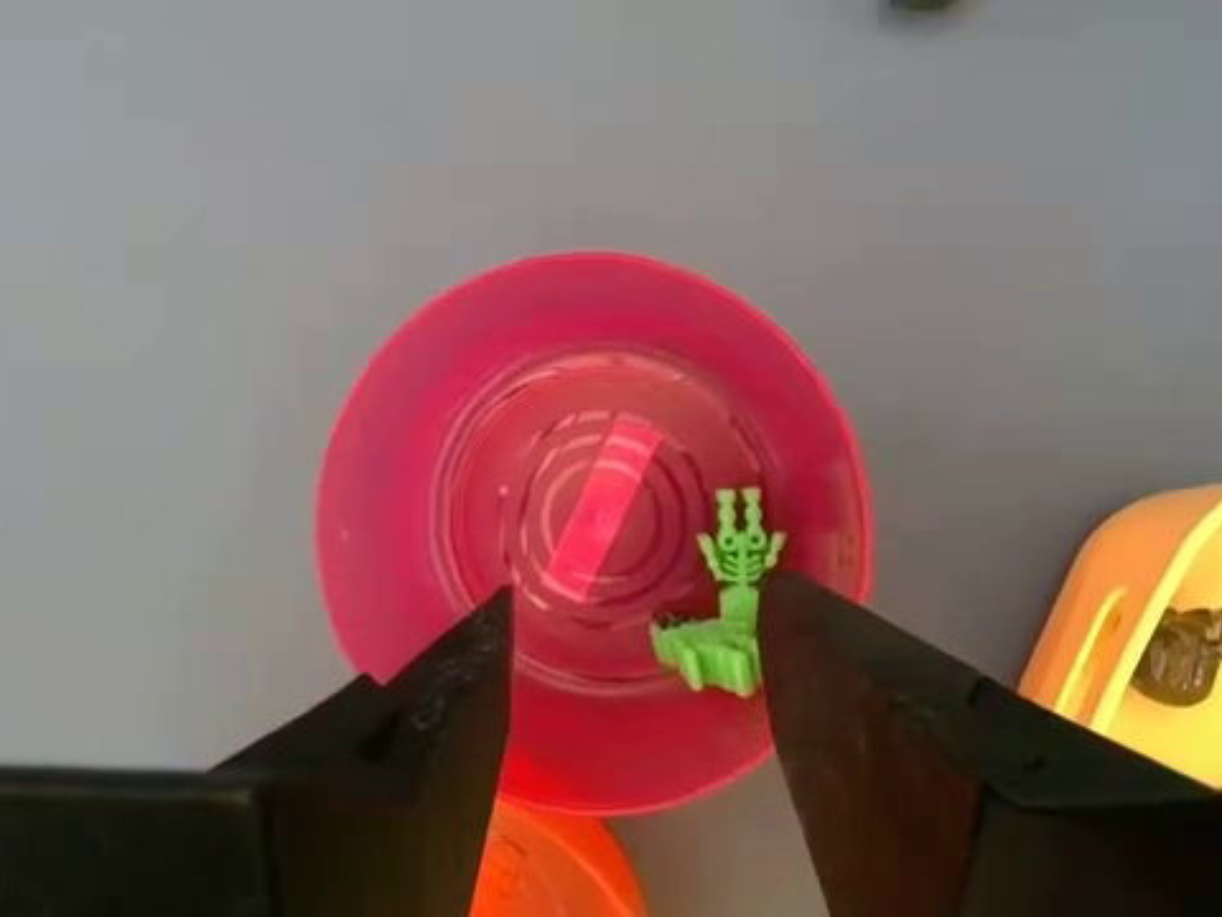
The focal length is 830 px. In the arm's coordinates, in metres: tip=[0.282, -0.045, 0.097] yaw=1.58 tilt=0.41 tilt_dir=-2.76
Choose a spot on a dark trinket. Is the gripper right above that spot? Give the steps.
Dark trinket: at (1190, 648)
Where the gripper would land: (643, 553)
Error right in the picture: about 0.120 m
Error up in the picture: about -0.019 m
Picture right, in the arm's axes = (cos(yaw), sin(yaw)) = (cos(1.58), sin(1.58)) = (-0.009, 1.000)
Picture up, in the arm's axes = (-sin(yaw), cos(yaw)) = (-1.000, -0.009)
Move = error right * picture right + error up * picture up = 0.120 * (-0.009, 1.000) + (-0.019) * (-1.000, -0.009) = (0.018, 0.120) m
Target = tip + move = (0.282, -0.045) + (0.018, 0.120) = (0.300, 0.075) m
Distance to move = sqrt(0.018^2 + 0.120^2) = 0.121 m
Lined up (within 0.02 m)? 0.121 >= 0.02, so no
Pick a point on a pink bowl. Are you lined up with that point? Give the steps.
Pink bowl: at (594, 520)
Where the gripper would land: (643, 553)
Error right in the picture: about -0.012 m
Error up in the picture: about 0.008 m
Picture right, in the arm's axes = (cos(yaw), sin(yaw)) = (cos(1.58), sin(1.58)) = (-0.009, 1.000)
Picture up, in the arm's axes = (-sin(yaw), cos(yaw)) = (-1.000, -0.009)
Move = error right * picture right + error up * picture up = -0.012 * (-0.009, 1.000) + 0.008 * (-1.000, -0.009) = (-0.008, -0.012) m
Target = tip + move = (0.282, -0.045) + (-0.008, -0.012) = (0.274, -0.057) m
Distance to move = sqrt((-0.008)^2 + (-0.012)^2) = 0.014 m
Lined up (within 0.02 m)? 0.014 < 0.02, so yes
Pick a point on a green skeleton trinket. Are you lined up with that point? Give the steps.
Green skeleton trinket: at (729, 599)
Where the gripper would land: (643, 553)
Error right in the picture: about 0.021 m
Error up in the picture: about -0.009 m
Picture right, in the arm's axes = (cos(yaw), sin(yaw)) = (cos(1.58), sin(1.58)) = (-0.009, 1.000)
Picture up, in the arm's axes = (-sin(yaw), cos(yaw)) = (-1.000, -0.009)
Move = error right * picture right + error up * picture up = 0.021 * (-0.009, 1.000) + (-0.009) * (-1.000, -0.009) = (0.009, 0.021) m
Target = tip + move = (0.282, -0.045) + (0.009, 0.021) = (0.291, -0.024) m
Distance to move = sqrt(0.009^2 + 0.021^2) = 0.023 m
Lined up (within 0.02 m)? 0.023 >= 0.02, so no
